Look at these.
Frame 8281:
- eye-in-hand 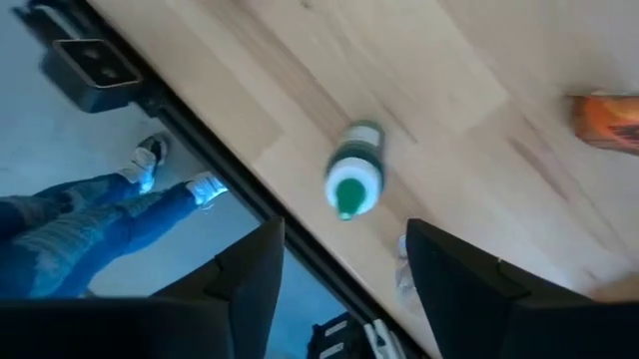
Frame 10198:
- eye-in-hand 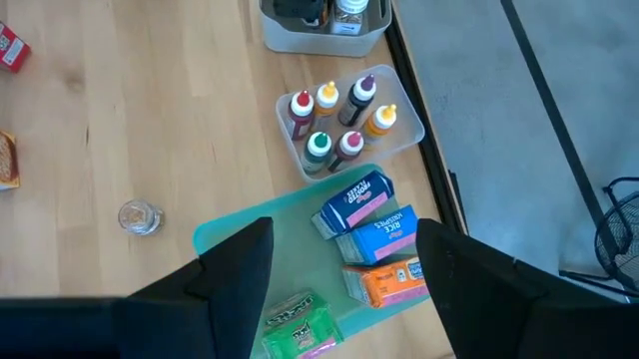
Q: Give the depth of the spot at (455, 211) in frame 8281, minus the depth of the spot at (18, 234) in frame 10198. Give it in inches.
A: -5.7 in.
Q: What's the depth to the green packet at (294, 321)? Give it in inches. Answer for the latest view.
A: 12.6 in.
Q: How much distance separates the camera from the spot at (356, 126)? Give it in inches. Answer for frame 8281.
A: 9.5 in.
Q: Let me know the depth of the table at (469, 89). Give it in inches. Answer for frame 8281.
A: 8.8 in.
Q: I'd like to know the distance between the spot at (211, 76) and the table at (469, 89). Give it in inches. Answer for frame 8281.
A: 7.7 in.
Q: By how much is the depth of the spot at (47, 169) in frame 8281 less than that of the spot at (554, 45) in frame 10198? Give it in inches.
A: 12.1 in.
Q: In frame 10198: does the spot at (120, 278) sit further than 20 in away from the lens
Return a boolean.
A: False
